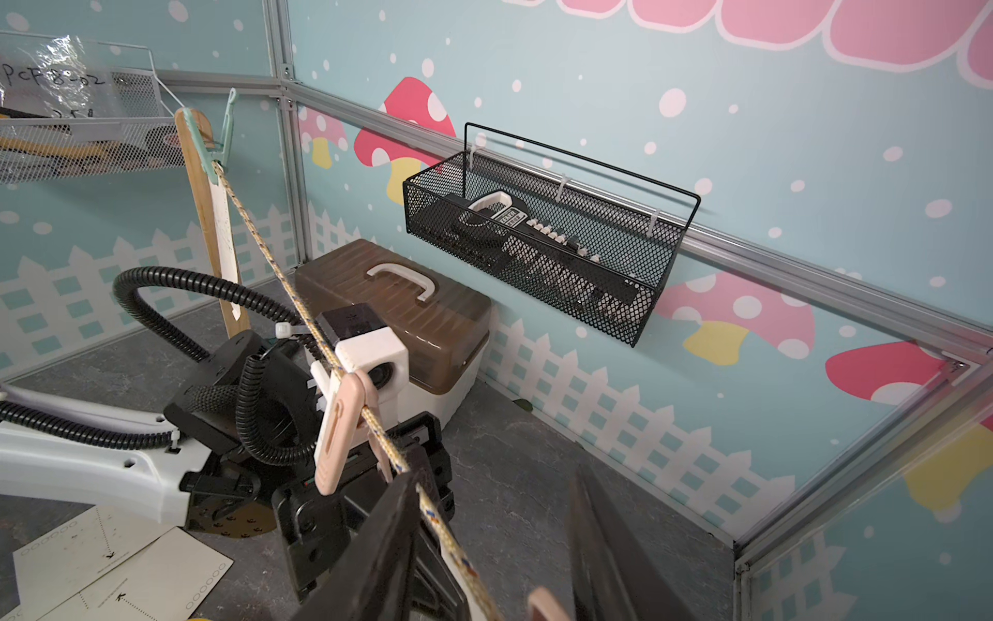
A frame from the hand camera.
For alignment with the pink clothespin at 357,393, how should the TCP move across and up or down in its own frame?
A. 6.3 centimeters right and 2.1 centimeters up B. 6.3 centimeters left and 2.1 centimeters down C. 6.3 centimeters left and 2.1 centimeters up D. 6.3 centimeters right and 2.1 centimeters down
B
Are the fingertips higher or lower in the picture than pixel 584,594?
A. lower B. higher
B
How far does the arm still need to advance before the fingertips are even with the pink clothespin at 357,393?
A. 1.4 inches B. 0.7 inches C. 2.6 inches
C
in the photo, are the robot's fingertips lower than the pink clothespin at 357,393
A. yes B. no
A
